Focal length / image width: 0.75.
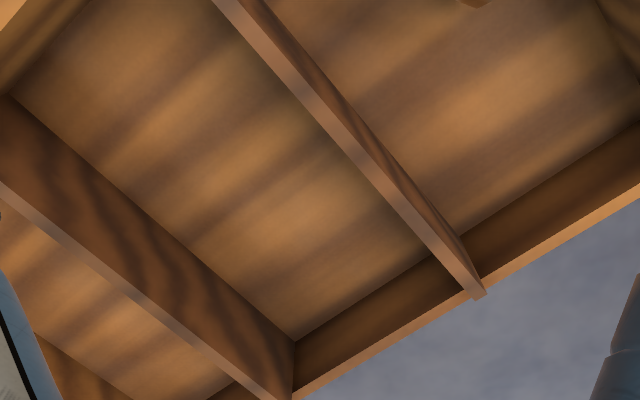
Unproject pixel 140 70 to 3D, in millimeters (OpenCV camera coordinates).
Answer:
(-76, -55, 205)

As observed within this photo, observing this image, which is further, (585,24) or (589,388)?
(589,388)

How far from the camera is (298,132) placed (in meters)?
0.22

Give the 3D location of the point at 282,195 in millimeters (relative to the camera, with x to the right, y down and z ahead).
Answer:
(-18, -2, 232)

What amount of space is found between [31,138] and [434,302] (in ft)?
0.62

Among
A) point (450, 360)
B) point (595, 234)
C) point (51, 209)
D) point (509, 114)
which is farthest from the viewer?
point (450, 360)

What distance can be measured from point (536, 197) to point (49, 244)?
240 millimetres

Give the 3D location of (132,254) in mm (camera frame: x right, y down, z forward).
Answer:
(-82, 24, 211)

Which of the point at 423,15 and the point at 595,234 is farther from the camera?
the point at 595,234

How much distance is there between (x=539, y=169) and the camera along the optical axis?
22.6 cm

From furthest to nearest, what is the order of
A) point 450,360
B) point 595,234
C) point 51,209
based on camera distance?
point 450,360, point 595,234, point 51,209

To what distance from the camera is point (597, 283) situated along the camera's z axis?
0.860 ft

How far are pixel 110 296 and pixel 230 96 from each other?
13.2cm

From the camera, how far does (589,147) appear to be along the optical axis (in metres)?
0.22

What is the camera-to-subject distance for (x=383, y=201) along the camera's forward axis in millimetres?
234

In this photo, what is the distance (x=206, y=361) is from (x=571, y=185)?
0.707 feet

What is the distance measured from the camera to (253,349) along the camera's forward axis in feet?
0.79

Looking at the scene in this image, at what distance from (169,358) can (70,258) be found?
0.08m

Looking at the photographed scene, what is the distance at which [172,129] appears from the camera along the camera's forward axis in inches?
8.53

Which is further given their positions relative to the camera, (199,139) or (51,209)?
(199,139)

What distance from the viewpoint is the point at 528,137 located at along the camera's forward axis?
0.22 metres

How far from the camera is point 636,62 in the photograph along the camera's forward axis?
0.20m

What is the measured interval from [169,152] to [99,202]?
0.123 feet
